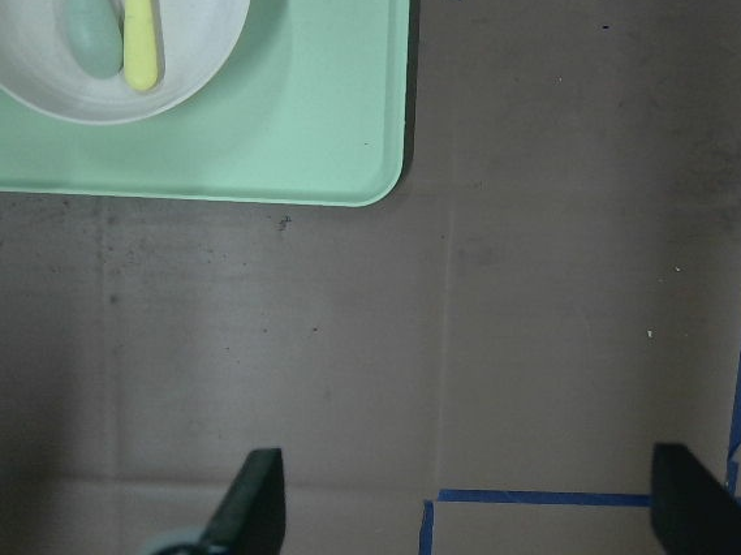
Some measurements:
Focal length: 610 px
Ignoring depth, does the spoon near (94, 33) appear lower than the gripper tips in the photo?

no

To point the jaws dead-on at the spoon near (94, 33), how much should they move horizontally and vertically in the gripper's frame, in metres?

0.238 m to the left; 0.175 m up

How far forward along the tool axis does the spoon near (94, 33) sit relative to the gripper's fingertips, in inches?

10.7 in

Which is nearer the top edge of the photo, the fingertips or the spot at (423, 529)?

the fingertips

